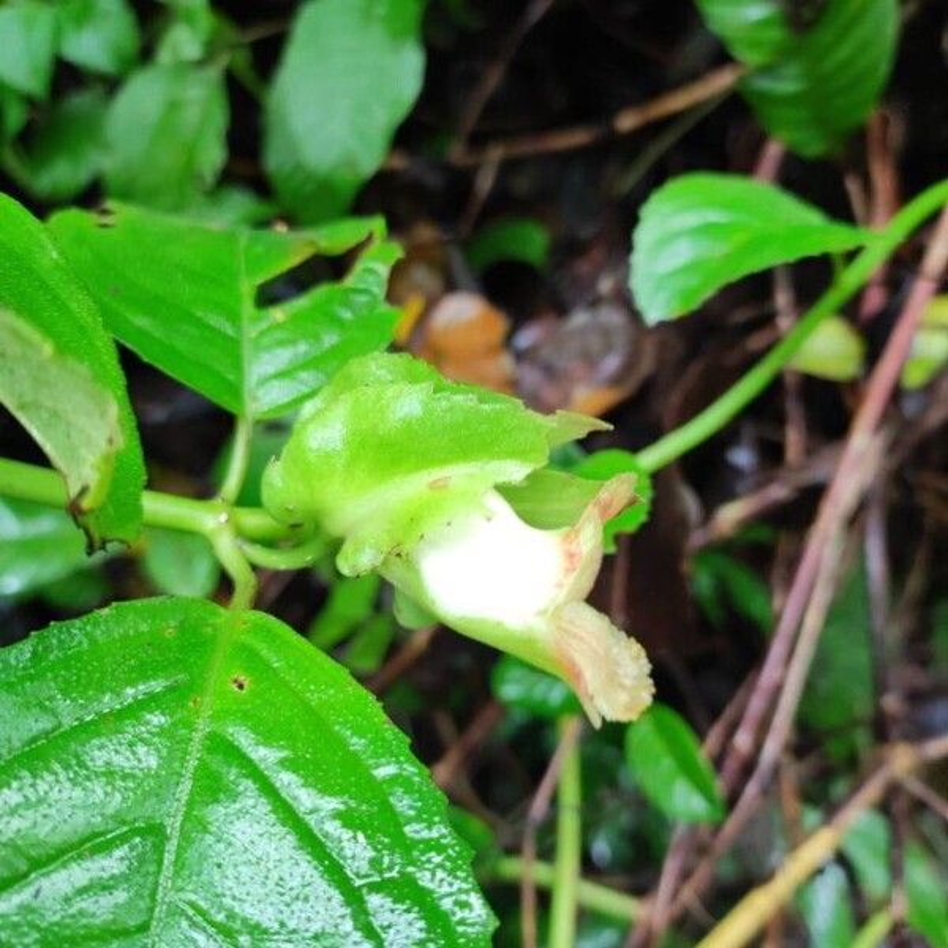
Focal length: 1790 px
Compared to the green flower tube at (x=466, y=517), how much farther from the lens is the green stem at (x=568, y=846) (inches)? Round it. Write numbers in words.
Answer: three inches
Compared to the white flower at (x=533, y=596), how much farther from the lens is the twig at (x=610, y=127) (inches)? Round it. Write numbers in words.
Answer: six inches
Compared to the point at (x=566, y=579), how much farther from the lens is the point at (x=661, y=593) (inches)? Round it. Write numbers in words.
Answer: three inches
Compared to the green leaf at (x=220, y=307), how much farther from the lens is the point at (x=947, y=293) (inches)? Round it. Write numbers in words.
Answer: three inches
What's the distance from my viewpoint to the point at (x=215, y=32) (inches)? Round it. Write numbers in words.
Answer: twelve inches
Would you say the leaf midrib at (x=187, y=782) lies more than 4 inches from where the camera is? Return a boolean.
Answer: true
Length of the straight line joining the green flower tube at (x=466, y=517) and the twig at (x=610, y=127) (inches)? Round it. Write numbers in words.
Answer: six inches
